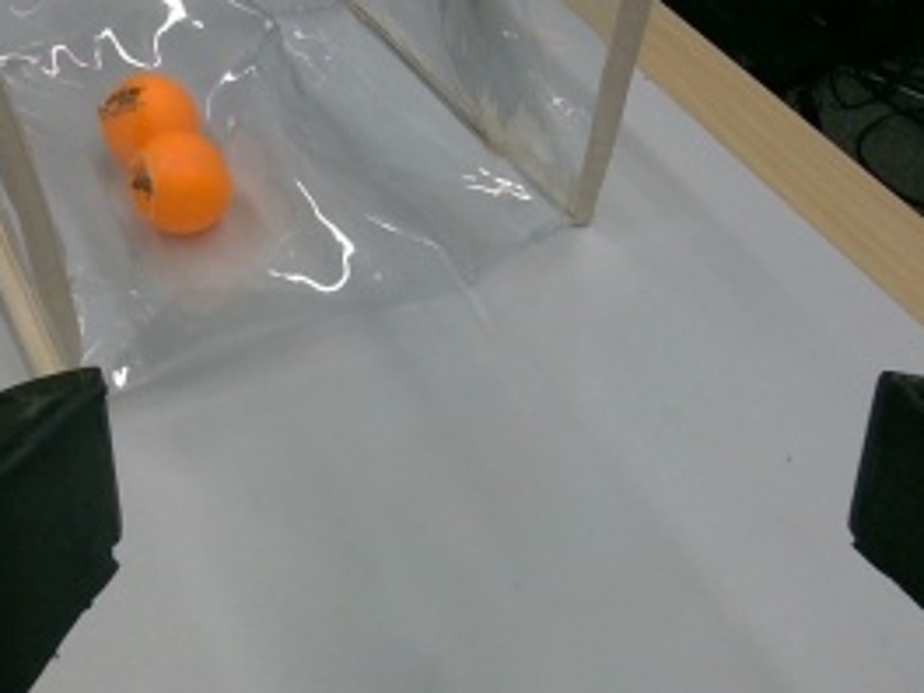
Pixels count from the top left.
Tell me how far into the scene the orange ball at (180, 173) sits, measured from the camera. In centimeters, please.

29.9 cm

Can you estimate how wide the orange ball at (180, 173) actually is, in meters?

0.040 m

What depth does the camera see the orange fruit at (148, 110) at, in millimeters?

311 mm

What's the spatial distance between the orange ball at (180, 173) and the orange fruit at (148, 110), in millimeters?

36 mm

